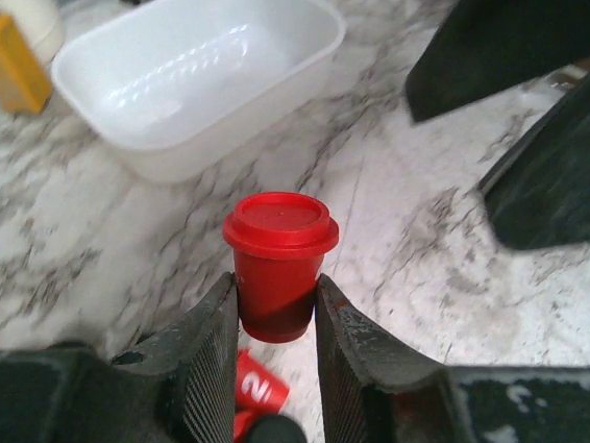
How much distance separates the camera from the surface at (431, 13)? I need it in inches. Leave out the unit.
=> 20
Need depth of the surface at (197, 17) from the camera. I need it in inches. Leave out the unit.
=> 17
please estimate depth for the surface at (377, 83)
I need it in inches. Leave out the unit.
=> 17
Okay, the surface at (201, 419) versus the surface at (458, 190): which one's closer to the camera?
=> surface at (201, 419)
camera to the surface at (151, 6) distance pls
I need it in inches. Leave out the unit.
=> 15
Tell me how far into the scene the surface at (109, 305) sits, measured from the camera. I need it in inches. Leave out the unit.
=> 12
